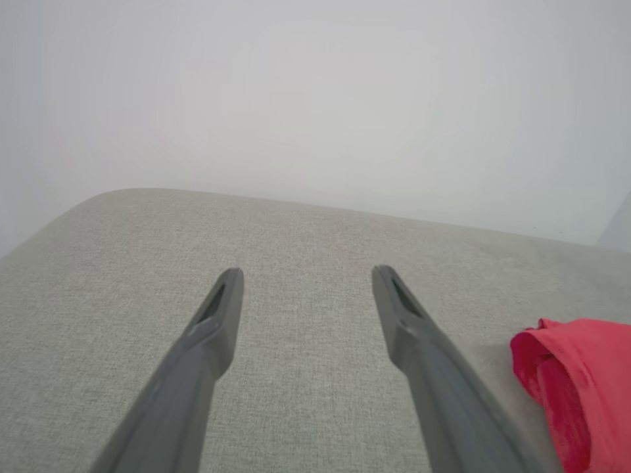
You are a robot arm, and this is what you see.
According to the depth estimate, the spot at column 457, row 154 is 626 millimeters from the camera.
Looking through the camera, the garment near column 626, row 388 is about 196 millimeters away.
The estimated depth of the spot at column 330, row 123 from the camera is 582 millimeters.
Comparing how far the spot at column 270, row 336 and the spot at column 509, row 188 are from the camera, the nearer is the spot at column 270, row 336.
